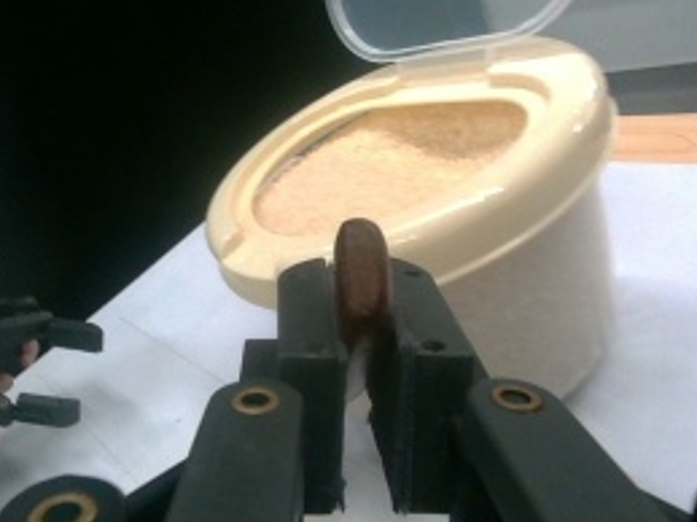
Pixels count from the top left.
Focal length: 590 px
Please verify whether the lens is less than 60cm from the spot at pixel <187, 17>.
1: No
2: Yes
1
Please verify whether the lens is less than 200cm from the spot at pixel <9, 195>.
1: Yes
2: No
1
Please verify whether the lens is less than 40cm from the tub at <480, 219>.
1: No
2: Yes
2
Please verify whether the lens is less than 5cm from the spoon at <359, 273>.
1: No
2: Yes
1
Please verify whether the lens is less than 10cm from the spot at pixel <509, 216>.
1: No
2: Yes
1
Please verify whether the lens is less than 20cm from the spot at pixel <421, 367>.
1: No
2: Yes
2
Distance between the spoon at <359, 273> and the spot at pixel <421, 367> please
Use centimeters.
1.9cm.
